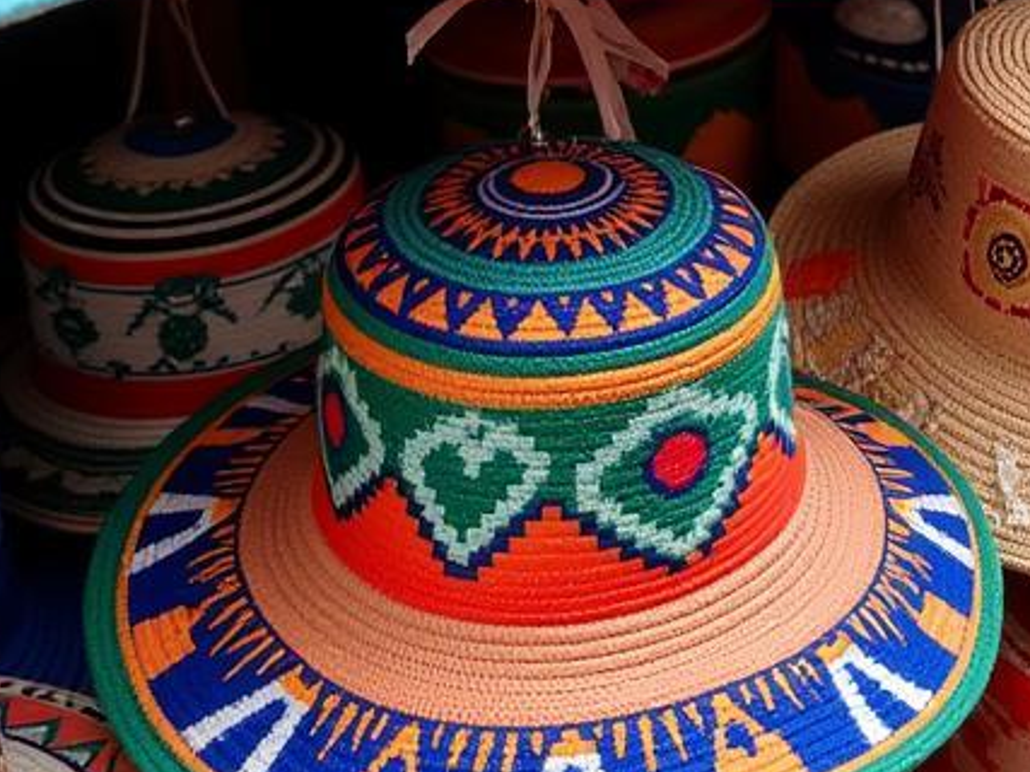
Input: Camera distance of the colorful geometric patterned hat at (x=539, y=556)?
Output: 1.09 meters
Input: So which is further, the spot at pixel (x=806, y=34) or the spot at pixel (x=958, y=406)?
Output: the spot at pixel (x=806, y=34)
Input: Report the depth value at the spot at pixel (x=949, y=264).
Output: 1.38 meters
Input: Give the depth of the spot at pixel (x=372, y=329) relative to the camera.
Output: 1.09 meters
